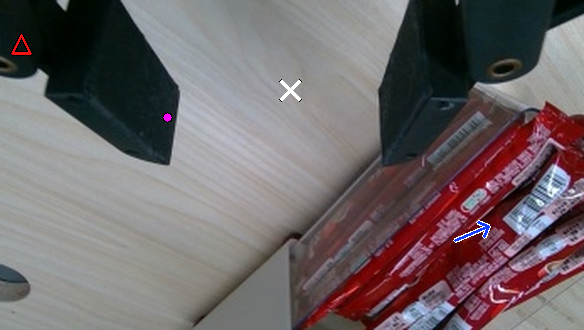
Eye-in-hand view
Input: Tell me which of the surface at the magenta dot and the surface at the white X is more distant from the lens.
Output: The surface at the white X.
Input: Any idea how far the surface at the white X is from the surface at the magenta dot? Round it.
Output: About 11 centimeters.
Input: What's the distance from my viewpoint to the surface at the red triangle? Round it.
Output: About 6 centimeters.
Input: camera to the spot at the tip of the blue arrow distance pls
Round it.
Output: About 17 centimeters.
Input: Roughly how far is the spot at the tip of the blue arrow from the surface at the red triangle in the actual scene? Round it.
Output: About 18 centimeters.
